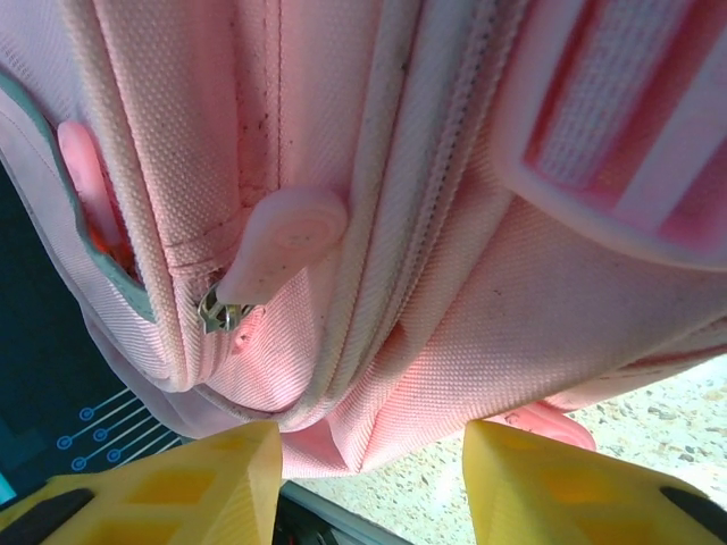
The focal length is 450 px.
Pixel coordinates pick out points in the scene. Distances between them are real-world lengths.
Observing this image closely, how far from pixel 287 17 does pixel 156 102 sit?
0.023 m

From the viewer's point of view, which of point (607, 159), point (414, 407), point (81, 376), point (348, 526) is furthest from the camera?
point (81, 376)

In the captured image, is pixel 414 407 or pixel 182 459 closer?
pixel 182 459

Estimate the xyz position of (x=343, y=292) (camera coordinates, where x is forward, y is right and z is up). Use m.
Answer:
(0.079, -0.004, -0.003)

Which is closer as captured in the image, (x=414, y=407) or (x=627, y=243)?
(x=627, y=243)

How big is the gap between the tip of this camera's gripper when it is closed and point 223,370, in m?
0.043

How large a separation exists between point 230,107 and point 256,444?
0.189 ft

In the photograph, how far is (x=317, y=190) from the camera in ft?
0.228

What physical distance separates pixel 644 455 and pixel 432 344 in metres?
0.092

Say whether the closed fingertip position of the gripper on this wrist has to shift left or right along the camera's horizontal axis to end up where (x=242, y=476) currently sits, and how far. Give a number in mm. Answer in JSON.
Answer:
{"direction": "left", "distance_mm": 20}

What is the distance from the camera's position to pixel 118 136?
6.5cm

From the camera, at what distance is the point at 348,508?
0.323m

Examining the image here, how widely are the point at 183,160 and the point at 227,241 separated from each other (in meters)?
0.018

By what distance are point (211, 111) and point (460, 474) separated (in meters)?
0.188

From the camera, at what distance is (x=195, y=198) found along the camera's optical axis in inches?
2.91

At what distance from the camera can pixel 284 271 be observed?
7.9 cm

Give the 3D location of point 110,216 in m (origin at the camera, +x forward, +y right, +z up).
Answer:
(0.092, -0.053, 0.013)

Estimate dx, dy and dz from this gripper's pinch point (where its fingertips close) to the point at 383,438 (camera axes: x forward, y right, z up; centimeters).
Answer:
(1.2, 0.3, -0.4)

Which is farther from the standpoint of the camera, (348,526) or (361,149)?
(348,526)

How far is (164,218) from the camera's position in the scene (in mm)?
74

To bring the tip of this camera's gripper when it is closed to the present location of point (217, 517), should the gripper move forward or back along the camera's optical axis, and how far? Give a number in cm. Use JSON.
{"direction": "back", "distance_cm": 3.5}

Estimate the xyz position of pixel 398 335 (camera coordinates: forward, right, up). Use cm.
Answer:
(8.7, 0.6, -1.1)

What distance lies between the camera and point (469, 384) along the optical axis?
8.4cm

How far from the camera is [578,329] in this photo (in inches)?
2.87

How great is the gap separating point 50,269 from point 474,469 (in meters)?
0.702

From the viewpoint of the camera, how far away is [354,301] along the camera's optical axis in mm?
81

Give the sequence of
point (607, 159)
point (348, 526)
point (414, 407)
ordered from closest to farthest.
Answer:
1. point (607, 159)
2. point (414, 407)
3. point (348, 526)
